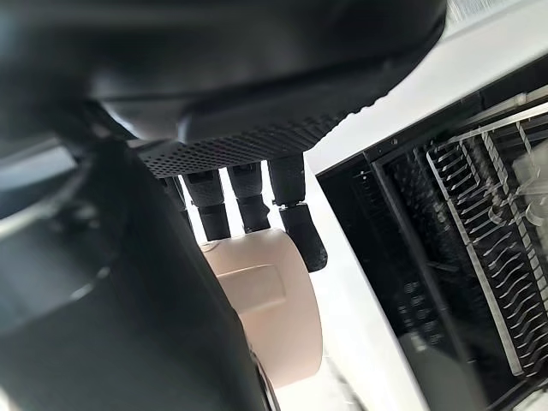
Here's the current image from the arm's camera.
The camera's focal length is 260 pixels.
(1) How far off is the surface at (508, 384) from whoever took this picture, in mm?
Solution: 409
(2) Could you check which is nearer to the camera, the surface at (515, 318) or the surface at (296, 231)?
Solution: surface at (296, 231)
(3) Looking at this photo, what's the depth of the surface at (285, 190), in mm?
Solution: 129
(4) The surface at (259, 279) is it farther from camera than the surface at (87, 32)?
Solution: yes
(5) For this image, is the surface at (322, 133) less than 170 millimetres away from the camera?
Solution: yes
